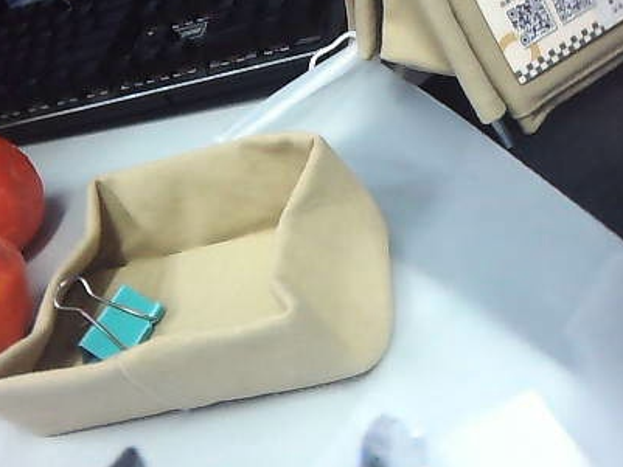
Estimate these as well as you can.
The distance of the teal binder clip at pixel (118, 315) from the spot at pixel (389, 120) is about 15.9cm.
The distance of the spot at pixel (286, 413) from the spot at pixel (460, 326) is about 6.7cm.
The distance of the spot at pixel (13, 41) from the spot at pixel (305, 276) is about 38.0cm.
The distance of the spot at pixel (173, 371) from the spot at pixel (24, 188) is about 17.8cm.
The z-distance from the camera to the spot at pixel (305, 276) is 25.1cm.
The spot at pixel (173, 371) sits 23.1cm from the camera.
